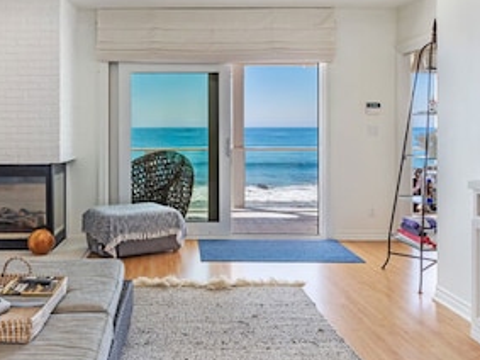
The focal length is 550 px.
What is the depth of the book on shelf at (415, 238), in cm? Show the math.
Opposite edges: (395, 234), (436, 245)
Physical span ≈ 34.7 cm
Apparent span = √((436 - 395)² + (245 - 234)²) = 42 px
Distance = focal length × physical span / apparent span = 550 × 34.7 / 42 = 454.4 cm
